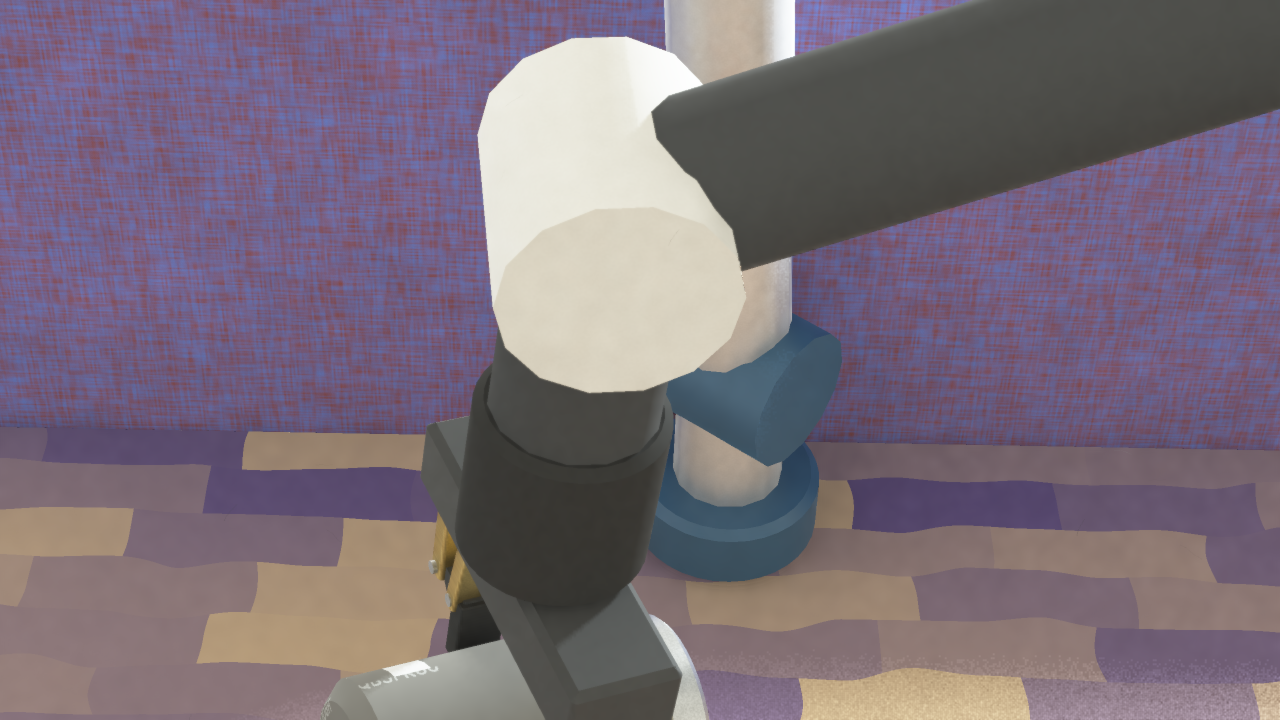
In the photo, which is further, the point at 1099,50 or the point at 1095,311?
the point at 1095,311

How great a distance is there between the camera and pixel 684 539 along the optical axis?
1193 mm

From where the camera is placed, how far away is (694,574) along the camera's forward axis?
120.6 cm

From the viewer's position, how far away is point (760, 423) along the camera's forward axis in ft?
3.714

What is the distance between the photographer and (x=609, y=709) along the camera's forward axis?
29.50 inches

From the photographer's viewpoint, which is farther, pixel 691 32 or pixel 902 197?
pixel 691 32

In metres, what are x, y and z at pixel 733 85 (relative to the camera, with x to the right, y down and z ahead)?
(0.024, -0.071, 0.679)

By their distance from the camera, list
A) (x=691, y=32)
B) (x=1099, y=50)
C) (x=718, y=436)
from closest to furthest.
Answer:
1. (x=1099, y=50)
2. (x=691, y=32)
3. (x=718, y=436)

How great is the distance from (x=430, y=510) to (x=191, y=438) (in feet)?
0.413

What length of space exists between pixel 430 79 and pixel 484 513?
416 millimetres

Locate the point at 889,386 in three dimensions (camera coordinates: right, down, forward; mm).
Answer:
(119, 13, 1255)

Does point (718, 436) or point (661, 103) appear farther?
point (718, 436)

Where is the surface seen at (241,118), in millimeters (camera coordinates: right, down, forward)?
(-173, -105, 1142)

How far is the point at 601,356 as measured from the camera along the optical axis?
0.686 metres

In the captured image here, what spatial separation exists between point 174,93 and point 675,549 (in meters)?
0.304

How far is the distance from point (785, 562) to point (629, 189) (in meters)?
0.576

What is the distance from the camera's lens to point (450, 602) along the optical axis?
2.784ft

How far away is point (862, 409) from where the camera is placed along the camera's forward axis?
4.153 ft

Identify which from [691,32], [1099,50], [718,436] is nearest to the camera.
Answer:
[1099,50]

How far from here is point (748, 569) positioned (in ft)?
3.943

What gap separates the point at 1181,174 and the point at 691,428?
245 mm

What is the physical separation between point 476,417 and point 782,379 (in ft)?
1.329

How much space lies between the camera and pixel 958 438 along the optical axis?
1.280 meters
